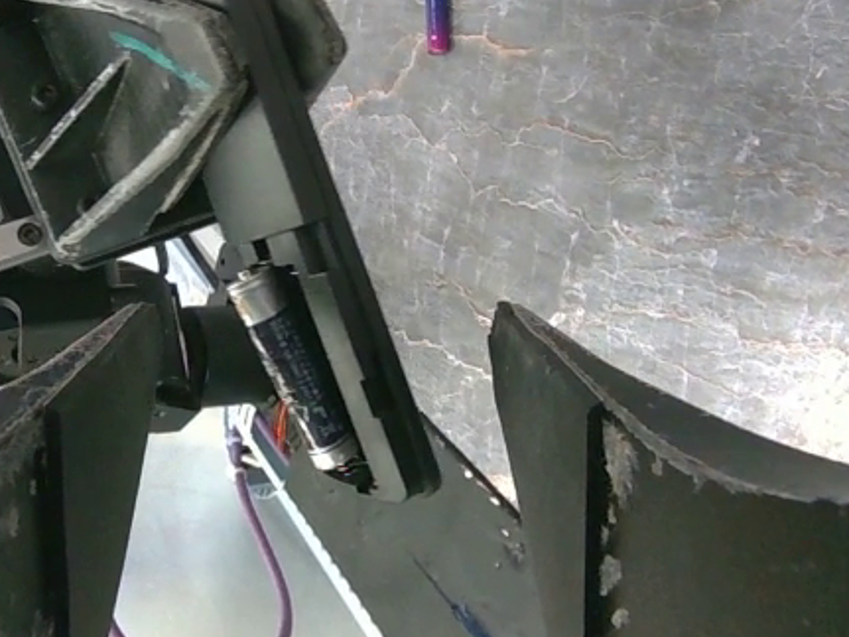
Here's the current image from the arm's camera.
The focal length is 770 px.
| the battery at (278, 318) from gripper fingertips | 9 mm. |
